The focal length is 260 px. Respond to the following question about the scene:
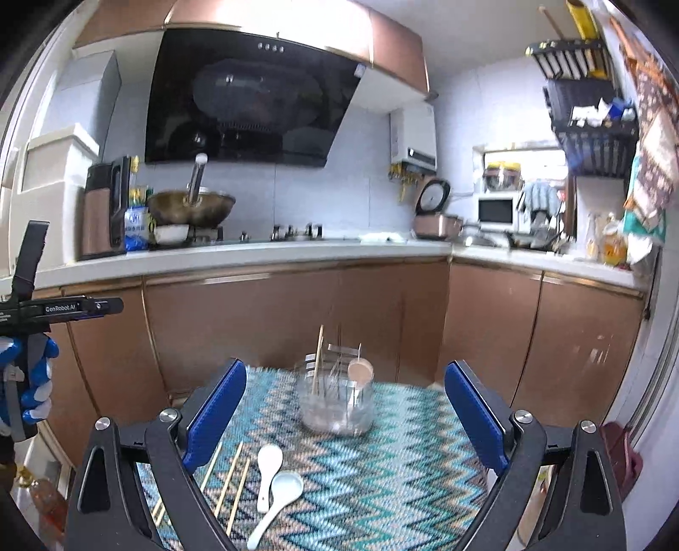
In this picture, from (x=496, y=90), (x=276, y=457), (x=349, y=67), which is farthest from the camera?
(x=496, y=90)

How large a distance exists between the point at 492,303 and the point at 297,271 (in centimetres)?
79.7

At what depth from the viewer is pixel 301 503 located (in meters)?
0.285

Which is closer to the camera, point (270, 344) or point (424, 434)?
point (424, 434)

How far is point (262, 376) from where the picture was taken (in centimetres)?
64.7

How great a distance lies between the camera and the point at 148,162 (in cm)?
77.2

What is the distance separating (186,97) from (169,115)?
0.335ft

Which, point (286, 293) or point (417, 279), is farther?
point (417, 279)

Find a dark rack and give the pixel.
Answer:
(590, 123)

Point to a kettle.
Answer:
(102,212)

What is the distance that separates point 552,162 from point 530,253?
89.4cm

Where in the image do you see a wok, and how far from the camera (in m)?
(191, 208), 0.653 m

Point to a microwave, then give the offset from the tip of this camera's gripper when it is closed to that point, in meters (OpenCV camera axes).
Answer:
(497,210), offset (0.924, -0.514, 1.231)

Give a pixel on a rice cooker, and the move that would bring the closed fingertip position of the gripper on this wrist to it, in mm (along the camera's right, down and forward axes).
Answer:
(437, 216), offset (553, -470, 1346)

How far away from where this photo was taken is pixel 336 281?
2.644ft

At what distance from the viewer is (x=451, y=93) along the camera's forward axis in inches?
56.60

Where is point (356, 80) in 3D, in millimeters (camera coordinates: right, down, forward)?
(48, -945, 909)

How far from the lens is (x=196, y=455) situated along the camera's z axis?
0.206ft

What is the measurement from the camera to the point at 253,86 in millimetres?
714

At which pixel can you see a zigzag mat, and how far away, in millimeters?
(403, 466), 360 millimeters

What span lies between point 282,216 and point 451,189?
1.169m

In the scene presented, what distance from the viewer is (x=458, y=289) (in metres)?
1.111

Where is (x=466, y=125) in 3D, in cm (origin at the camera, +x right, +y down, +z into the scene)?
(83.9, -113.9, 142.8)
